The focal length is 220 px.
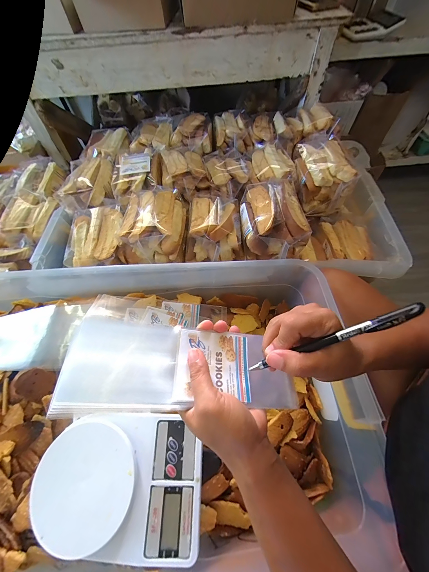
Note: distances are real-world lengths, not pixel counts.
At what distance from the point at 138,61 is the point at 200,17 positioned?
1.837 ft

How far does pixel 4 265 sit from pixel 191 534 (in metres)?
0.635

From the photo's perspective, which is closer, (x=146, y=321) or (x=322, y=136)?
(x=146, y=321)

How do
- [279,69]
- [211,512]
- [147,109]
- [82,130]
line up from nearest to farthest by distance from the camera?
[211,512] < [279,69] < [82,130] < [147,109]

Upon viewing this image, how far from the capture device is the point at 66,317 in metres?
0.418

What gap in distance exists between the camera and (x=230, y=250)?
44.9cm

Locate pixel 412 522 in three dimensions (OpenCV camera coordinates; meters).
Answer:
(0.176, 0.210, 0.196)

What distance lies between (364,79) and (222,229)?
102.4 centimetres

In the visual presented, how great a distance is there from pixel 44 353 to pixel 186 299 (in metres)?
0.272

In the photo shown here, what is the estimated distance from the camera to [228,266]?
1.360 ft

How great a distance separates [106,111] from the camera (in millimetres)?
969

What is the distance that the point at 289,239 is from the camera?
409mm

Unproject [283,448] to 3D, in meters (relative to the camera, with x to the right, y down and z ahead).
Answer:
(0.111, 0.260, 0.354)

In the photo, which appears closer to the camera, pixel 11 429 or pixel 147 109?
pixel 11 429

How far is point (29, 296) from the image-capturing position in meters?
0.468

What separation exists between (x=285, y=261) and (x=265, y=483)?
324 mm

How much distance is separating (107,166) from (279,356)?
629 millimetres

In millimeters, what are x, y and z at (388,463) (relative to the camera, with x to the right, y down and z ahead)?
(209, 215, 266)

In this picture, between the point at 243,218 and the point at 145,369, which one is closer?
the point at 145,369

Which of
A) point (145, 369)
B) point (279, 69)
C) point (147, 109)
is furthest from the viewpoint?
point (147, 109)

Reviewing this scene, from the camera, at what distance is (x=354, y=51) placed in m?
0.795

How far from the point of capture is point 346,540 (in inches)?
11.42

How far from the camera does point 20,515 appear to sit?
30.0cm
